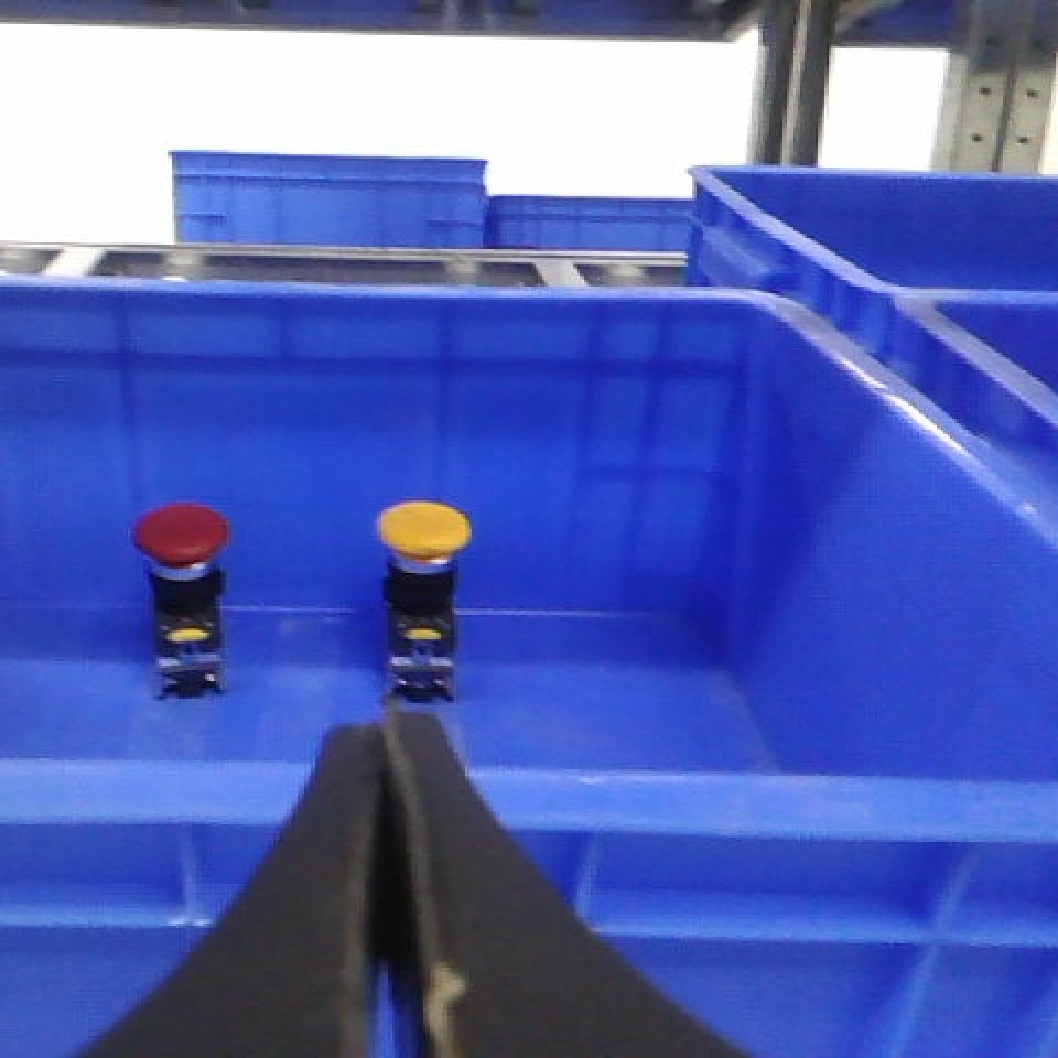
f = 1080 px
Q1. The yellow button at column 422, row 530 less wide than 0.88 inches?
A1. No

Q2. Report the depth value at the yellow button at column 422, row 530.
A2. Its depth is about 427 millimeters.

